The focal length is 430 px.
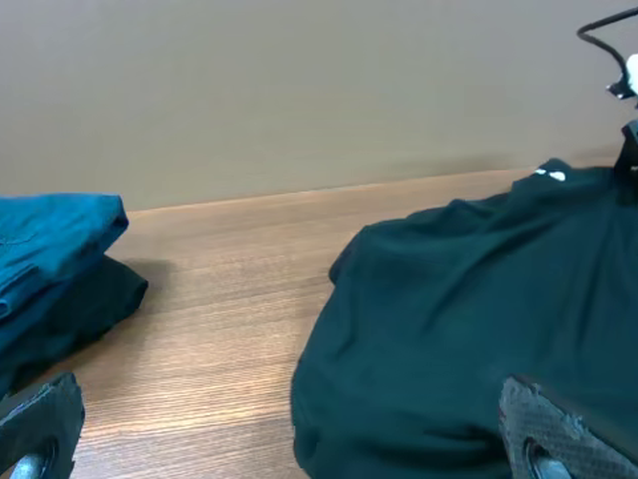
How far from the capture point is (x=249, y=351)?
345mm

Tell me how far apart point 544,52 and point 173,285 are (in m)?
0.56

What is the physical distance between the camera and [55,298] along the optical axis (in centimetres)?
30.6

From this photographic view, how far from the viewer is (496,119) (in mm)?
625

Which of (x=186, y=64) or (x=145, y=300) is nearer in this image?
(x=145, y=300)

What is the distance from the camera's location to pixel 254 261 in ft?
1.52

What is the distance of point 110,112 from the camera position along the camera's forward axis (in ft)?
1.74

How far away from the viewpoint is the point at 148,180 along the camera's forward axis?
0.58m

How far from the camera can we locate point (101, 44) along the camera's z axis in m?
0.49

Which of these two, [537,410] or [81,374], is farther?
[81,374]

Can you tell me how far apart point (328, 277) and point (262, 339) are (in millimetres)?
103

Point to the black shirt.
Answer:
(507,306)

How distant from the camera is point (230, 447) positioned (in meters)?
0.27

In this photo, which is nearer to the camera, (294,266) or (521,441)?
(521,441)

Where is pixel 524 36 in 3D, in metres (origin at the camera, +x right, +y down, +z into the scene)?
(0.265, -0.263, 0.571)

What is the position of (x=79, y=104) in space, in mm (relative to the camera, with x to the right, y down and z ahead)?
(-299, -168, 517)

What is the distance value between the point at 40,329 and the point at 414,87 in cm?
50.8

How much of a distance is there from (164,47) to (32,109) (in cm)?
18.4
